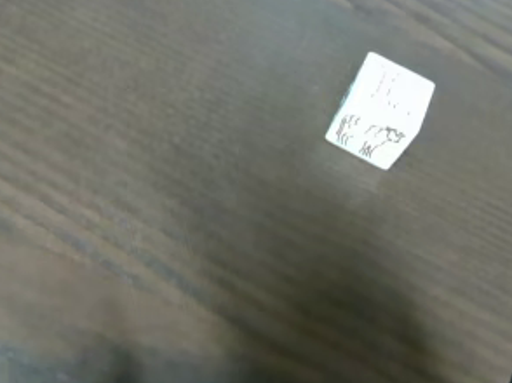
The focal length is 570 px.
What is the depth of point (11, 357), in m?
0.172
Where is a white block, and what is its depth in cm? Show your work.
Location: (384, 108)
Edges: (359, 157), (404, 68)
Span in pixels = sqrt((404 - 359)**2 + (157 - 68)**2) = 100 px
Physical span ~ 4.0 cm
Depth = focal length * physical span / span in pixels = 570 * 4.0 / 100 = 22.8 cm
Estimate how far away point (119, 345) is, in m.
0.181
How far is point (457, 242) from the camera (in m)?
0.230
